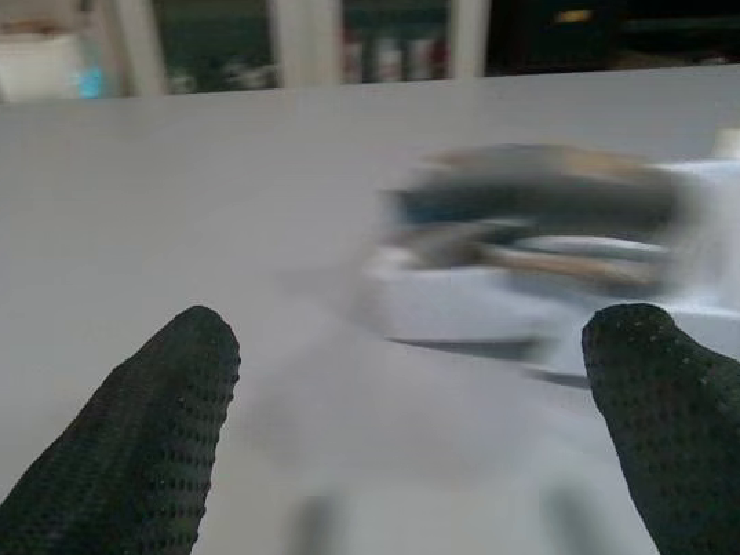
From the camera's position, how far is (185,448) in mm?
74

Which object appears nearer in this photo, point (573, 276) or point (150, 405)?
point (150, 405)

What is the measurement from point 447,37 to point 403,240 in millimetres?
1037

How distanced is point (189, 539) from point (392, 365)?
16.8 centimetres

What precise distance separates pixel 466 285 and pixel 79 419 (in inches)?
6.70

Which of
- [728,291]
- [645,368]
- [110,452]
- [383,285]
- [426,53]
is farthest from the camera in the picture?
[426,53]

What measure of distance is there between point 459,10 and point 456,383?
105.0cm

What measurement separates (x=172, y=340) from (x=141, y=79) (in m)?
1.179

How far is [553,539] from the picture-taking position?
168mm

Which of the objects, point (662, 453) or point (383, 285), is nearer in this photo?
point (662, 453)

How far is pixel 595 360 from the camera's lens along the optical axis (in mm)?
101

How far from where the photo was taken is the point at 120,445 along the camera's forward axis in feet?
0.207

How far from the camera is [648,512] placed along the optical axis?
82 millimetres

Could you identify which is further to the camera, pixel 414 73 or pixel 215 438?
pixel 414 73

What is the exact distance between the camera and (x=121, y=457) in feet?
0.203

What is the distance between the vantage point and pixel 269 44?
3.632ft

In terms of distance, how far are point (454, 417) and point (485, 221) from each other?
7.5 centimetres

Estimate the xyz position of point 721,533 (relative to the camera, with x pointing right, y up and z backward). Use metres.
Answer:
(0.041, -0.030, -0.065)

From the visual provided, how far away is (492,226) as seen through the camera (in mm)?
212

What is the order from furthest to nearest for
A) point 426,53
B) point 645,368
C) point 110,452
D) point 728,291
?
point 426,53, point 728,291, point 645,368, point 110,452

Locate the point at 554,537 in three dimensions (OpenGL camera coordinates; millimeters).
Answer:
(56, -79, -168)

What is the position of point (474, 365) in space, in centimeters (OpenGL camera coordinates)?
(4.4, -3.7, -23.7)

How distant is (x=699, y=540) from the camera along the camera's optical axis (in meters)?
0.069
